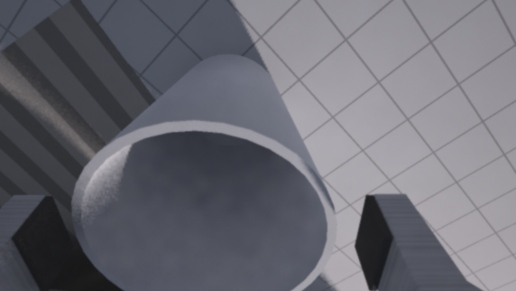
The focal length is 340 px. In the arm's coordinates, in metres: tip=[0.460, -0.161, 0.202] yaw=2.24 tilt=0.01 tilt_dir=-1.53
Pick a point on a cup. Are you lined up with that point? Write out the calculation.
Cup: at (207, 198)
Spot straight below the gripper: (233, 92)
Offset right in the image ≈ -0.012 m
Offset up in the image ≈ -0.040 m
Image right, in the arm's axes = (cos(yaw), sin(yaw)) = (cos(2.24), sin(2.24)) = (-0.620, 0.784)
Image up, in the arm's axes = (-sin(yaw), cos(yaw)) = (-0.784, -0.620)
Move = offset right × image right + offset up × image up = -0.012 × (-0.620, 0.784) + (-0.040) × (-0.784, -0.620) = (0.039, 0.015) m
Goal = tip + move = (0.460, -0.161) + (0.039, 0.015) = (0.499, -0.146) m
Distance to move = √(0.039² + 0.015²) = 0.042 m
Lined up (within 0.02 m)? 0.042 ≥ 0.02, so no
